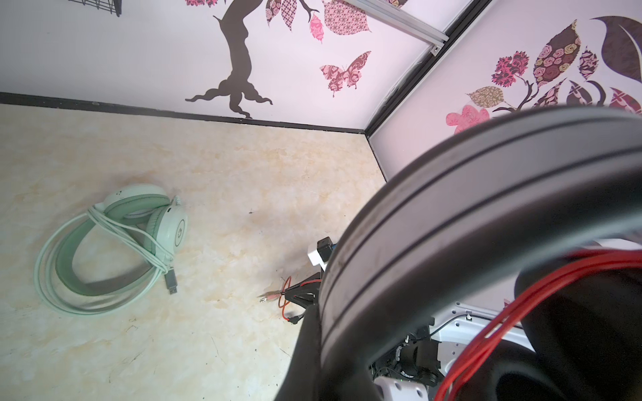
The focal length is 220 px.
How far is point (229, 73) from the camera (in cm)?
62.7
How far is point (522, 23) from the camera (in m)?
0.60
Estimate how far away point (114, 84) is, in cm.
54.7
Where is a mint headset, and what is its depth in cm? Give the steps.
Position in the image: (139, 205)
Endpoints: (89, 208), (135, 299)
Span in the image = sqrt((135 - 89)^2 + (299 - 208)^2) = 102 px
Real span ≈ 17.6 cm
Depth = focal length * real span / span in the image = 220 * 17.6 / 102 = 38.0 cm
